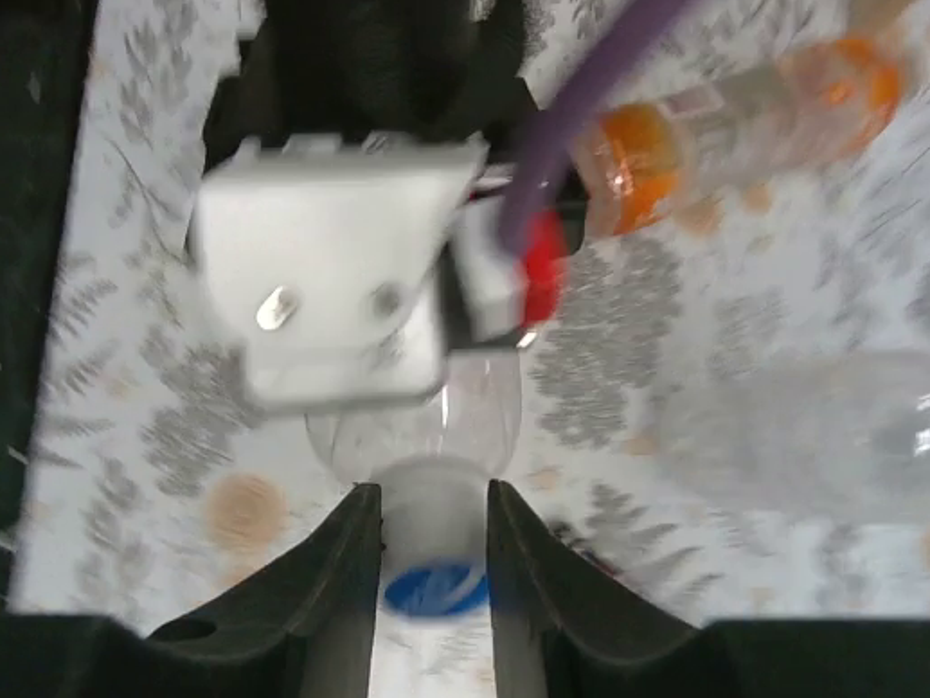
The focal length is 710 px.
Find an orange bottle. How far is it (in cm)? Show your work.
Position in the image: (806, 110)
Opposite edges: (734, 76), (769, 174)
Apparent size = √((769 - 734)² + (174 - 76)²) = 104 px
Real size ≈ 5.3 cm
Depth = focal length · real size / apparent size = 710 · 5.3 / 104 = 36.2 cm
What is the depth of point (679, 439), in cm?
39.3
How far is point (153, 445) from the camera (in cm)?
37.2
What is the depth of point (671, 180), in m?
0.344
